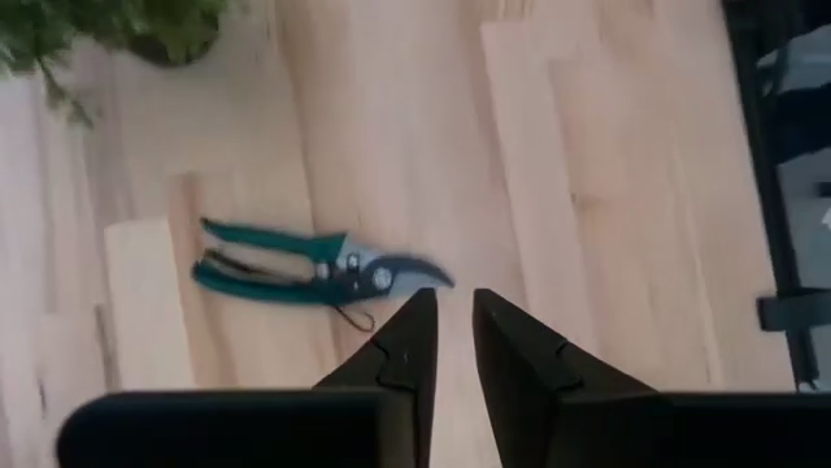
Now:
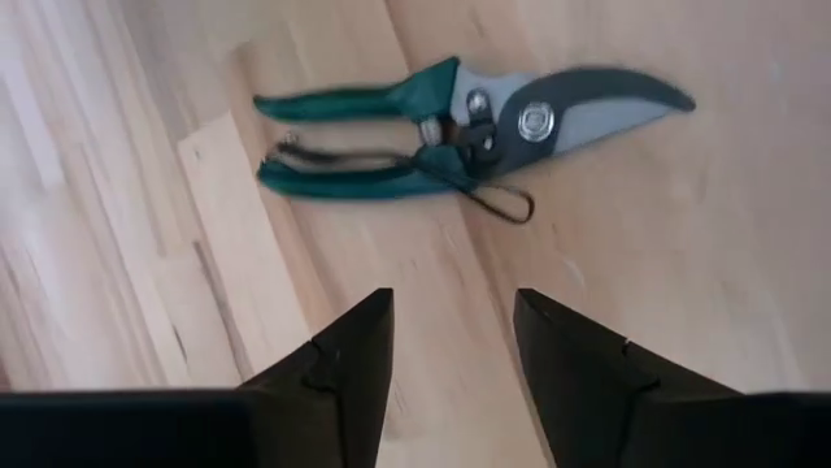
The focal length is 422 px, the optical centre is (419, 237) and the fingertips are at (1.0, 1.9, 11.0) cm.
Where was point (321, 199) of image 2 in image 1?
[234, 295]
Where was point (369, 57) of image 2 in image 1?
[287, 210]
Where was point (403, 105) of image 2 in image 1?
[310, 251]
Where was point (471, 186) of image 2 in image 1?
[340, 306]
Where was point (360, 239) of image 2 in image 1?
[256, 326]
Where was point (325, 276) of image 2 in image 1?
[221, 348]
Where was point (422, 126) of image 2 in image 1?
[318, 265]
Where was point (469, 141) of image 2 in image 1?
[344, 280]
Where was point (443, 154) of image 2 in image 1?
[327, 284]
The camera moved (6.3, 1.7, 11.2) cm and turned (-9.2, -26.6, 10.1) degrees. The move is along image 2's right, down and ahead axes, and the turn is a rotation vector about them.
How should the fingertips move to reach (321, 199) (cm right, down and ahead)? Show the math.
Match in image 1: (234, 295)
Lens distortion: small
Corrected for the turn = (234, 295) rotated by (9.2, 26.6, -10.1) degrees = (447, 236)
Disparity in x = 447 - 321 = 126 px
Pixels from centre = 447 - 419 = 28 px
Depth = (focal length * move right - pixels from centre * move ahead) / disparity = (422 * 6.3 - 28 * 11.2) / 126 = (2658.6 - 313.6) / 126 = 2345 / 126 = 18.6 cm
Right of the camera = (x - centre x) * depth / focal length = (321 - 419) * 18.6 / 422 = -4.3 cm
Down from the camera = (y - centre y) * depth / focal length = (199 - 237) * 18.6 / 422 = -1.7 cm
Offset = (right, down, depth) - fingertips = (-4.3, -1.7, 18.6) - (1.0, 1.9, 11.0) = (-5.3, -3.6, 7.6) cm
Would closing now pinch that exact spot? no
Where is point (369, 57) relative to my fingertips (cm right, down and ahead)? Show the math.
Match in image 1: (287, 210)
Lens distortion: small
Corrected for the turn = (287, 210) rotated by (9.2, 26.6, -10.1) degrees = (478, 148)
Disparity in x = 478 - 369 = 109 px
Pixels from centre = 478 - 419 = 59 px
Depth = (focal length * move right - pixels from centre * move ahead) / disparity = (422 * 6.3 - 59 * 11.2) / 109 = (2658.6 - 660.8) / 109 = 1997.8 / 109 = 18.3 cm
Right of the camera = (x - centre x) * depth / focal length = (369 - 419) * 18.3 / 422 = -2.2 cm
Down from the camera = (y - centre y) * depth / focal length = (57 - 237) * 18.3 / 422 = -7.8 cm
Offset = (right, down, depth) - fingertips = (-2.2, -7.8, 18.3) - (1.0, 1.9, 11.0) = (-3.2, -9.7, 7.3) cm
Would closing now pinch that exact spot? no
